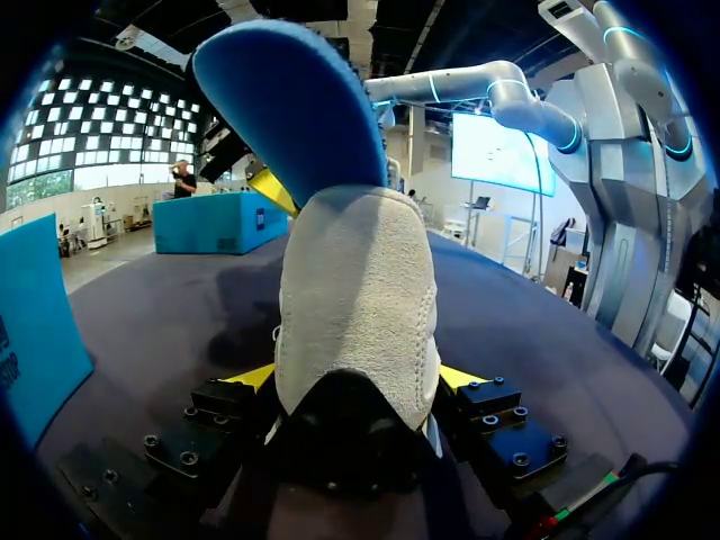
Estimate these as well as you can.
<question>What's the z-distance of the spot at pixel (199,299) from the camera?
a) 26 centimeters
b) 14 centimeters
c) 7 centimeters
d) 50 centimeters</question>
<answer>a) 26 centimeters</answer>
<question>Now determine: the spot at pixel (539,380) or the spot at pixel (475,116), which is farther from the camera?
a) the spot at pixel (539,380)
b) the spot at pixel (475,116)</question>
<answer>b) the spot at pixel (475,116)</answer>
<question>Estimate how far from the lens the spot at pixel (432,195) is.
a) 165 centimeters
b) 350 centimeters
c) 509 centimeters
d) 240 centimeters</question>
<answer>c) 509 centimeters</answer>
<question>Which of the spot at pixel (529,273) and the spot at pixel (196,138) is at the front, depth-wise?
a) the spot at pixel (196,138)
b) the spot at pixel (529,273)</question>
<answer>b) the spot at pixel (529,273)</answer>
<question>Under 3.2 centimeters from the camera, the spot at pixel (294,363)?
a) Yes
b) No</question>
<answer>b) No</answer>
<question>How far is the spot at pixel (539,380) to the spot at pixel (475,116)?
a) 129 centimeters
b) 72 centimeters
c) 230 centimeters</question>
<answer>c) 230 centimeters</answer>
